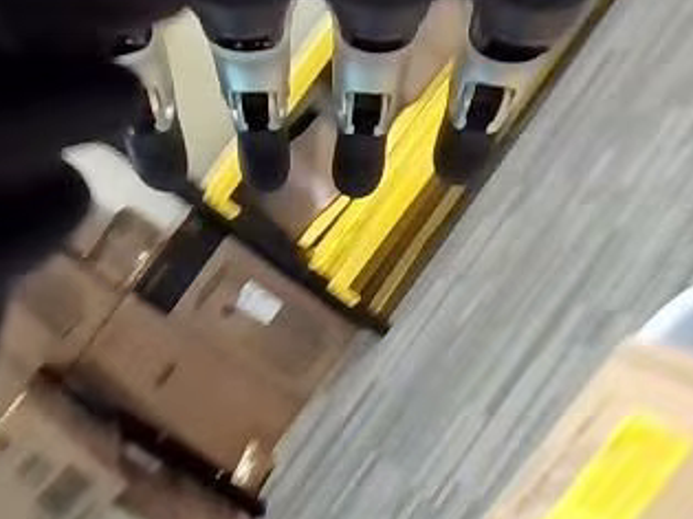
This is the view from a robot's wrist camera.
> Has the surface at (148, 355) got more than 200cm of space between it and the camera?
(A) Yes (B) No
(B)
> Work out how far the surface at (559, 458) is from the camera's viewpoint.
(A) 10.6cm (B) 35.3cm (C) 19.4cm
(B)
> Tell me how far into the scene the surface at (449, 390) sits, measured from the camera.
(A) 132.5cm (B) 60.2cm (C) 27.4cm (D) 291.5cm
(A)
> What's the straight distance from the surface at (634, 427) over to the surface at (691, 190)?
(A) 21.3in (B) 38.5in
(B)
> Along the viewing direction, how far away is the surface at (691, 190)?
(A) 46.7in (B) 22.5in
(A)
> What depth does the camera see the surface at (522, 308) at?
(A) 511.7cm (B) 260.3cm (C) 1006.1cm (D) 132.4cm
(D)
